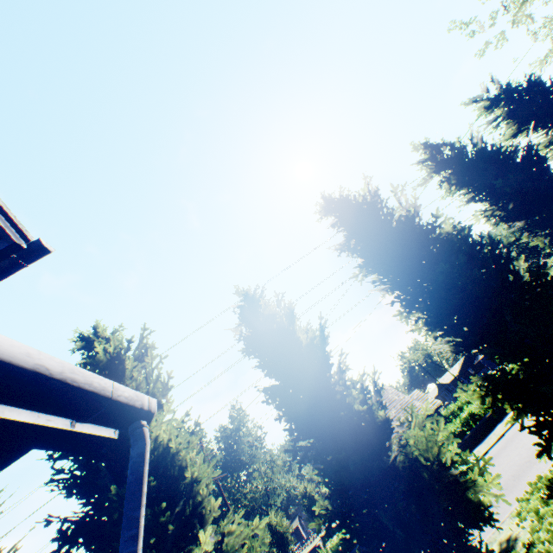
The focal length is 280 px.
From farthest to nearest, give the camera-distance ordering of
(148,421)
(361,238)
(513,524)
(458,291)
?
(361,238) > (458,291) > (513,524) > (148,421)

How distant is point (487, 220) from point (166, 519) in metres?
14.7

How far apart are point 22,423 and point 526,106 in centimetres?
1946

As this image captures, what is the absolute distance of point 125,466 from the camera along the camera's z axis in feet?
25.5

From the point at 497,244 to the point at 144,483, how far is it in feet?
31.9

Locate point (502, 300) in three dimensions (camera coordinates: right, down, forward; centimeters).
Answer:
(595, 63, 728)

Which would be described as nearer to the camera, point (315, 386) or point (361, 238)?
point (315, 386)

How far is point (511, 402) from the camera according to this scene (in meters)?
7.30

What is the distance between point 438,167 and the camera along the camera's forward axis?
41.4 ft

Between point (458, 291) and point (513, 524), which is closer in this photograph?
point (513, 524)

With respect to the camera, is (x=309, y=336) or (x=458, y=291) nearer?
(x=309, y=336)

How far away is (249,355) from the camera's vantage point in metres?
9.02

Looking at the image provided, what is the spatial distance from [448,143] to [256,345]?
12242 millimetres

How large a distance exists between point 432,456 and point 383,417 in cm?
113

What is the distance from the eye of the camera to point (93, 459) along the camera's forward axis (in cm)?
808

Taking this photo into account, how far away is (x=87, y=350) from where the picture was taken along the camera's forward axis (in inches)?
412

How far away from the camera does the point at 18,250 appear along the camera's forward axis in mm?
3928

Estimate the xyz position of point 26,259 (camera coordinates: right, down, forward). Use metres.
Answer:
(-3.66, -0.25, 4.04)

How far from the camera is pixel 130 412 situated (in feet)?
5.85

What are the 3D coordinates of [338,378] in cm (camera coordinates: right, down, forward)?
(169, 277, 755)

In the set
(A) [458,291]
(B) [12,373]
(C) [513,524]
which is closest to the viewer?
(B) [12,373]

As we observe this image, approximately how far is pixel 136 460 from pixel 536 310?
28.7 ft

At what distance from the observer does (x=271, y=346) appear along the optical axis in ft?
27.9
